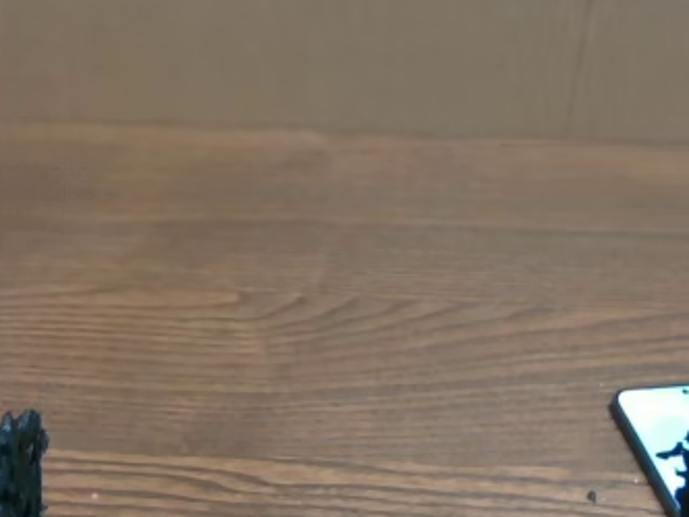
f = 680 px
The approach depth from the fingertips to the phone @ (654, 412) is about 18 centimeters.
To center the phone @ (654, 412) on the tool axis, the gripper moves 14 centimeters to the right and 15 centimeters down.
